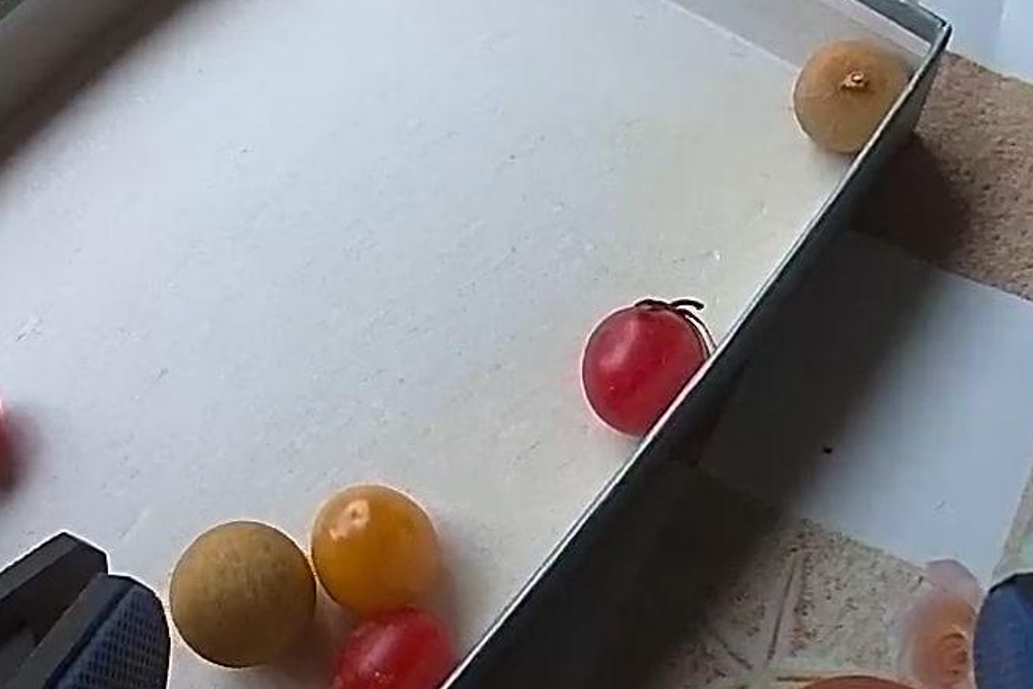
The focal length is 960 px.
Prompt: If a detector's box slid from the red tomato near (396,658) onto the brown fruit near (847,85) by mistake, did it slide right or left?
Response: Right.

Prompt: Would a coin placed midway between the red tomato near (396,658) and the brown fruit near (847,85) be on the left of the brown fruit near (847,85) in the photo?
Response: Yes.

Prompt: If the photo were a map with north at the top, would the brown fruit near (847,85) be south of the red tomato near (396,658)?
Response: No.

